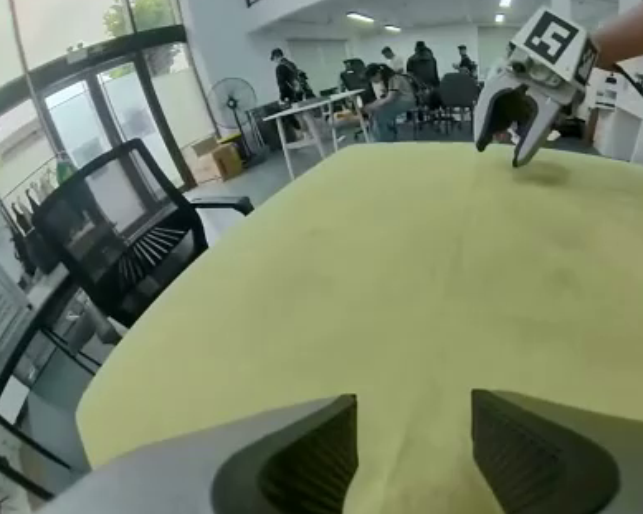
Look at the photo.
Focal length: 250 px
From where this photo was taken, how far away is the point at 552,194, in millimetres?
~230 millimetres

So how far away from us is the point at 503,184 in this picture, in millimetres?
~281 millimetres

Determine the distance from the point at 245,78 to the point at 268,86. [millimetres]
~580 millimetres

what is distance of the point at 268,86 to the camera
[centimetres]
~487.6 centimetres

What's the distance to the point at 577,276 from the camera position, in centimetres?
~13.8 centimetres

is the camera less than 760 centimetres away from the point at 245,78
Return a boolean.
True

